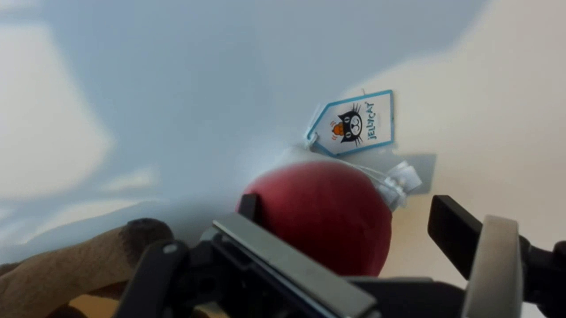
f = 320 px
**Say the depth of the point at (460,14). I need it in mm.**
160mm

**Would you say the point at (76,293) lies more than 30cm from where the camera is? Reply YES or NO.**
NO

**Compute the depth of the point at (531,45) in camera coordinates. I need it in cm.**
16.9cm

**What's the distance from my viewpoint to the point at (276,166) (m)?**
0.180m

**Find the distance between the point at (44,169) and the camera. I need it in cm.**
16.3cm

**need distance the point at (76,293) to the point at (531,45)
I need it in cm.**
26.3cm

